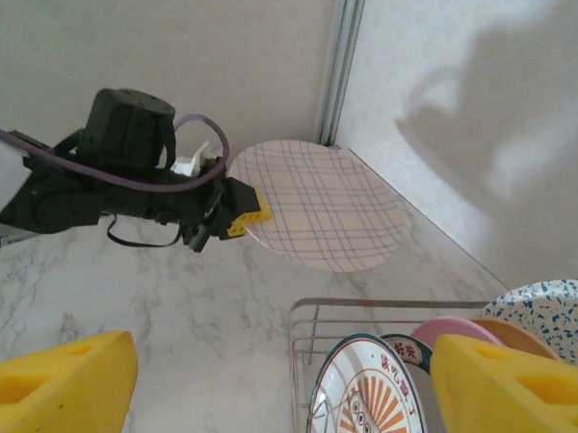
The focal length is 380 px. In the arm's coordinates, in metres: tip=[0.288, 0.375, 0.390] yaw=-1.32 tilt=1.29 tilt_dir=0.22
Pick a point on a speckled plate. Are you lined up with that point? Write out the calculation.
Speckled plate: pixel (550, 309)
Going straight down, the gripper lands: below the image
Offset right in the image ≈ 0.282 m
Offset up in the image ≈ 0.169 m
Image right, in the arm's axes = (cos(yaw), sin(yaw)) = (cos(-1.32), sin(-1.32)) = (0.248, -0.969)
Image up, in the arm's axes = (-sin(yaw), cos(yaw)) = (0.969, 0.248)
Move = offset right × image right + offset up × image up = 0.282 × (0.248, -0.969) + 0.169 × (0.969, 0.248) = (0.234, -0.231) m
Target = tip + move = (0.288, 0.375) + (0.234, -0.231) = (0.522, 0.144) m
Distance to move = √(0.234² + (-0.231)²) = 0.329 m
Lined up (within 0.02 m)? 0.329 ≥ 0.02, so no
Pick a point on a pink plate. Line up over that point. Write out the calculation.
Pink plate: pixel (441, 325)
Going straight down, the gripper lands: below the image
Offset right in the image ≈ 0.173 m
Offset up in the image ≈ 0.154 m
Image right, in the arm's axes = (cos(yaw), sin(yaw)) = (cos(-1.32), sin(-1.32)) = (0.248, -0.969)
Image up, in the arm's axes = (-sin(yaw), cos(yaw)) = (0.969, 0.248)
Move = offset right × image right + offset up × image up = 0.173 × (0.248, -0.969) + 0.154 × (0.969, 0.248) = (0.192, -0.129) m
Target = tip + move = (0.288, 0.375) + (0.192, -0.129) = (0.480, 0.246) m
Distance to move = √(0.192² + (-0.129)²) = 0.231 m
Lined up before moving (within 0.02 m)? 0.231 ≥ 0.02, so no
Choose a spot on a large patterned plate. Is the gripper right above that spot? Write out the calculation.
Large patterned plate: pixel (364, 393)
Going straight down, the gripper lands: below the image
Offset right in the image ≈ 0.102 m
Offset up in the image ≈ 0.108 m
Image right, in the arm's axes = (cos(yaw), sin(yaw)) = (cos(-1.32), sin(-1.32)) = (0.248, -0.969)
Image up, in the arm's axes = (-sin(yaw), cos(yaw)) = (0.969, 0.248)
Move = offset right × image right + offset up × image up = 0.102 × (0.248, -0.969) + 0.108 × (0.969, 0.248) = (0.130, -0.072) m
Target = tip + move = (0.288, 0.375) + (0.130, -0.072) = (0.418, 0.303) m
Distance to move = √(0.130² + (-0.072)²) = 0.149 m
Lined up (within 0.02 m)? 0.149 ≥ 0.02, so no
